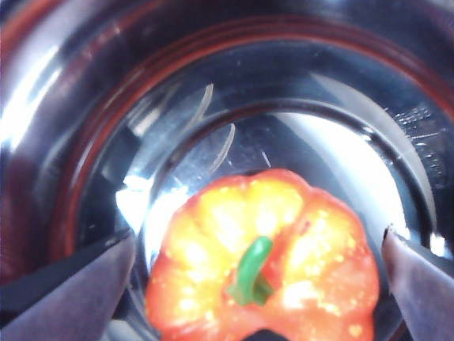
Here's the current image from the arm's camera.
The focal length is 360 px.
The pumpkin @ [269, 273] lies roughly 32 mm from the fingertips.
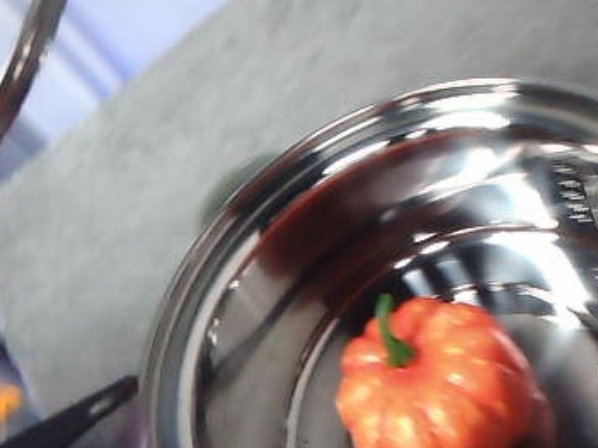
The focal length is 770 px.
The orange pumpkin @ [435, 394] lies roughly 171 mm from the fingertips.
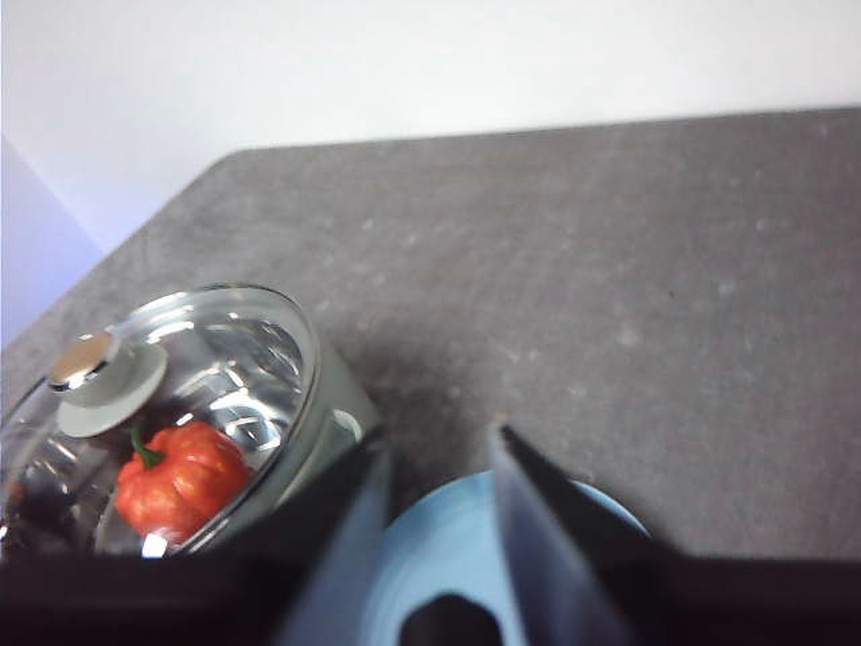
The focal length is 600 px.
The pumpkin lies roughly 302 mm from the fingertips.
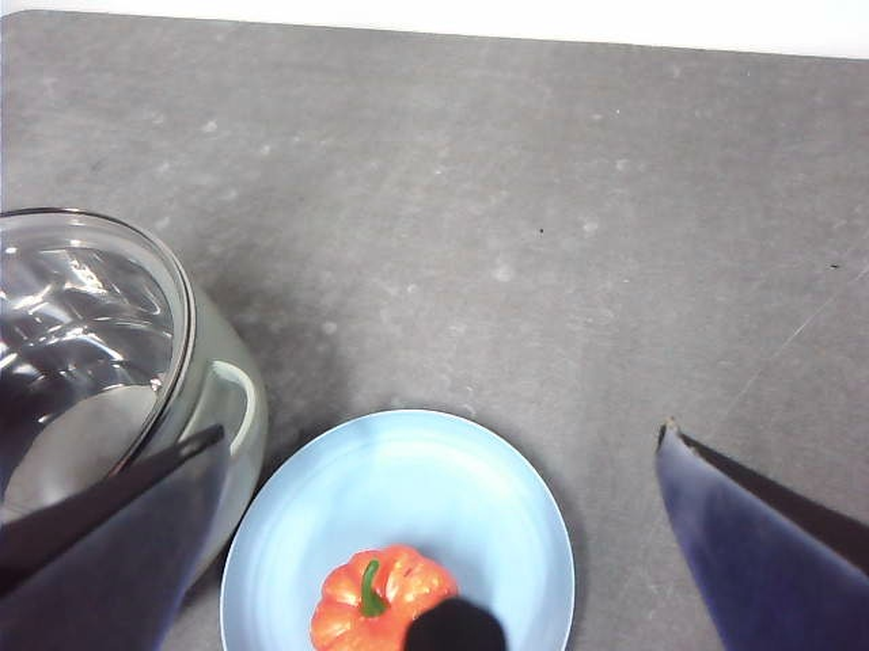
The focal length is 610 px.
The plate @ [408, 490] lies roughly 276 mm from the fingertips.
